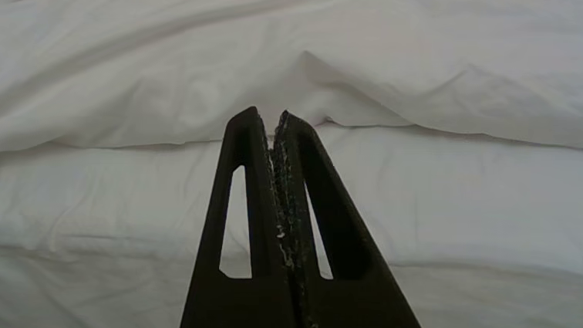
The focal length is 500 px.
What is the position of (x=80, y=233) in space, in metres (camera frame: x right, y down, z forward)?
(-0.171, 0.056, 0.390)

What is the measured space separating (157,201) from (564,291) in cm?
31.9

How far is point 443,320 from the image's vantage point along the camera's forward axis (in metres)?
0.42

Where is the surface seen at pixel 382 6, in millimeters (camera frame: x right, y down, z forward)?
(73, -129, 416)

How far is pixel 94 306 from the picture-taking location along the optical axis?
435mm

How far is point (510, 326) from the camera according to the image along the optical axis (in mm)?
420

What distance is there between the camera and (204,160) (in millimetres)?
416

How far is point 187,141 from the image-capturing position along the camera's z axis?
421 mm

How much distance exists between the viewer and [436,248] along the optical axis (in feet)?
1.30

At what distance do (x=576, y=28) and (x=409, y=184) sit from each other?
0.613 feet

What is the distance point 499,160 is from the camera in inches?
16.95

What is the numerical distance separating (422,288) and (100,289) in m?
0.27

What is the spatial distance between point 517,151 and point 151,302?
0.33 m

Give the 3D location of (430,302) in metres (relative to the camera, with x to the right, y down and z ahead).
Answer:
(0.108, 0.109, 0.412)

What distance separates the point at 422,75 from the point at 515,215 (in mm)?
130

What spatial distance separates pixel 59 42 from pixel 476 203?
361mm

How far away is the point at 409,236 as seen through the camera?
15.68 inches

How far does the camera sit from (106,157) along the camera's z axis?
1.363 feet
